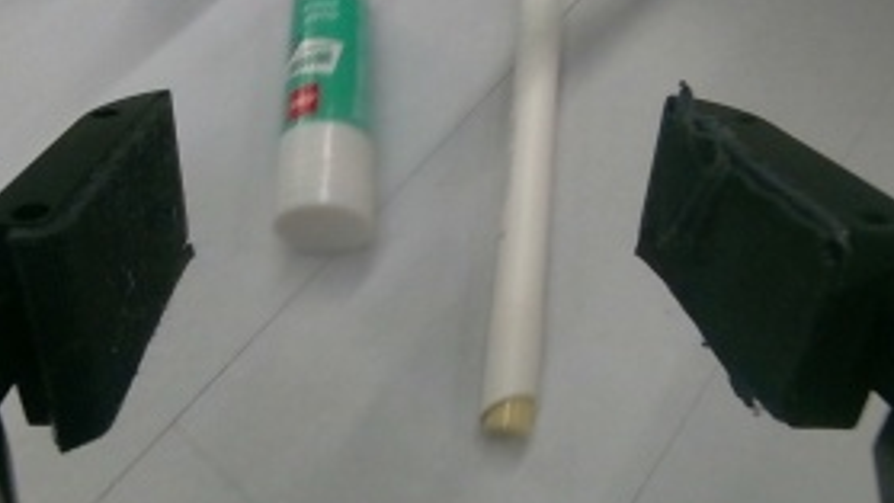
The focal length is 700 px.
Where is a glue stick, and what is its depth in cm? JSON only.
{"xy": [325, 222], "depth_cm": 17.5}
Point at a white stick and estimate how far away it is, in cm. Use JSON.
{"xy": [520, 257], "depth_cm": 17.3}
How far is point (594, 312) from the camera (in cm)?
17.3
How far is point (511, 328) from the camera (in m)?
0.163
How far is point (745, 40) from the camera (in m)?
0.217
